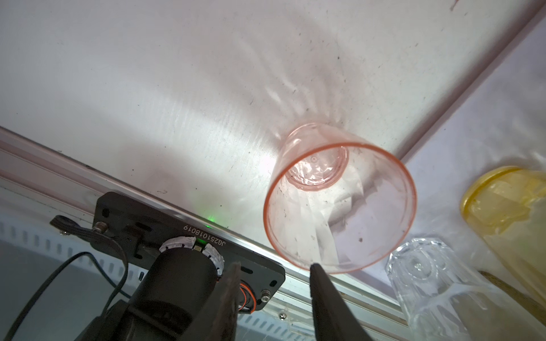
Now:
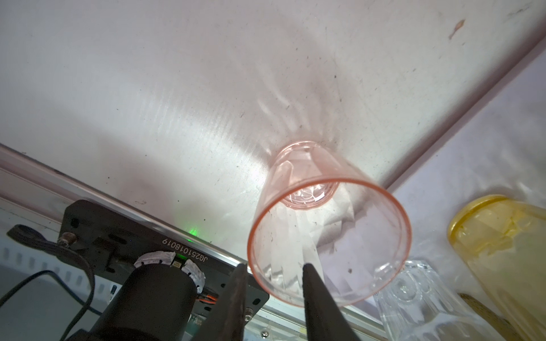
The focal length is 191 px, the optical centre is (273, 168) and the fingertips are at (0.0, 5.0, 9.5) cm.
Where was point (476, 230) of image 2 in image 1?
[490, 203]
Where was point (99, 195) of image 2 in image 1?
[126, 186]
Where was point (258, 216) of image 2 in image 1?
[269, 190]
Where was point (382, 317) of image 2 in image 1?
[399, 296]
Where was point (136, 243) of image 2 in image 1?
[160, 230]
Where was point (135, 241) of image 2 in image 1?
[159, 229]
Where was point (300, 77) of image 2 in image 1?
[304, 61]
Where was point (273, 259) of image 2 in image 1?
[287, 232]
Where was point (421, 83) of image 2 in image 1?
[424, 57]
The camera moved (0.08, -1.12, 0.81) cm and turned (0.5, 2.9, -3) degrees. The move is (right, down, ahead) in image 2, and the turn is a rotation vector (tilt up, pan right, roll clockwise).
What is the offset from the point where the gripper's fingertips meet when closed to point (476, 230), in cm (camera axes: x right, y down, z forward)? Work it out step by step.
In image 1: (490, 203)
Lens distortion: small, but non-square pixels can throw off triangulation
Depth by eye ≈ 15.2 cm
Right of the camera ≈ 16.2 cm
Down from the camera ≈ 4.7 cm
Offset = (right, down, depth) - fingertips = (16.2, 4.7, 15.2) - (0.0, 5.0, 9.5) = (16.2, -0.3, 5.7) cm
Between the fingers? no
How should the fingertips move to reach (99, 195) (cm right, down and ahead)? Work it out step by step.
In image 1: (126, 186)
Lens distortion: small, but non-square pixels can throw off triangulation
Depth by eye ≈ 16.3 cm
Right of the camera = (x - centre x) · depth / focal length = (99 - 273) · 16.3 / 191 = -14.8 cm
Down from the camera = (y - centre y) · depth / focal length = (195 - 168) · 16.3 / 191 = 2.3 cm
Offset = (right, down, depth) - fingertips = (-14.8, 2.3, 16.3) - (0.0, 5.0, 9.5) = (-14.8, -2.7, 6.8) cm
Between the fingers? no
